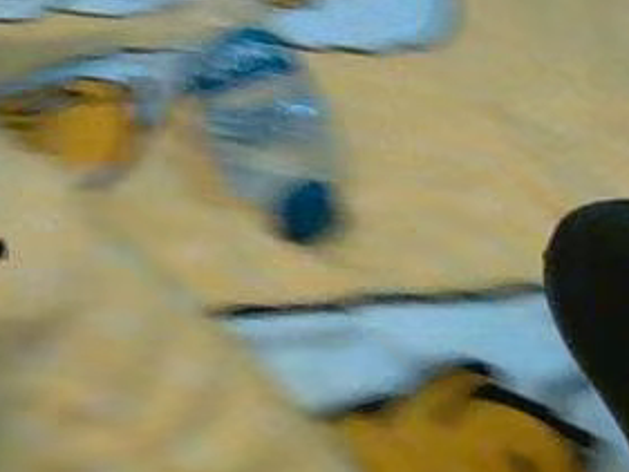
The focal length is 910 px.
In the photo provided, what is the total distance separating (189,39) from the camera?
54.8cm

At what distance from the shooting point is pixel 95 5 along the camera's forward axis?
59.6cm

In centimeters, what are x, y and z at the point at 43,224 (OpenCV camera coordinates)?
(-10.2, -0.4, 33.7)

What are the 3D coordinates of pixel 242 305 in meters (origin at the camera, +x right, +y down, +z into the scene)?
(-0.029, 0.027, 0.361)

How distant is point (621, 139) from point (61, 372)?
0.998ft

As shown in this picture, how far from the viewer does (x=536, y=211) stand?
16.69 inches

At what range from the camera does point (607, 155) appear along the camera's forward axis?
0.459 metres

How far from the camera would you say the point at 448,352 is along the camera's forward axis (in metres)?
0.366

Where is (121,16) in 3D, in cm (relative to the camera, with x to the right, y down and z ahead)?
(-12.6, -14.3, 57.9)

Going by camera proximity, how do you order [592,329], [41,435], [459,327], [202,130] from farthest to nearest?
[202,130], [459,327], [41,435], [592,329]

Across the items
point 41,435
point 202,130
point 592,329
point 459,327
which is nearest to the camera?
point 592,329

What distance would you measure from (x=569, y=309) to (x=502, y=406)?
26.5 cm

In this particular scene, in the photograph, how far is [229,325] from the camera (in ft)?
1.152

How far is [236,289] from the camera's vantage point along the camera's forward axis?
0.367 m

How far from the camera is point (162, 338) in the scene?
31.0cm

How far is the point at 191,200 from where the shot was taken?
0.414m

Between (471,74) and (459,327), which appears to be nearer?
(459,327)

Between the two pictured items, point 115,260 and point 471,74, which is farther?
point 471,74

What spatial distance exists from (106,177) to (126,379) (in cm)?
14.8

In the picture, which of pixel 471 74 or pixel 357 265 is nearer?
pixel 357 265

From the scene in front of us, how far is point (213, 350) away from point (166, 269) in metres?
0.062

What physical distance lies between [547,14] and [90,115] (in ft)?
0.962
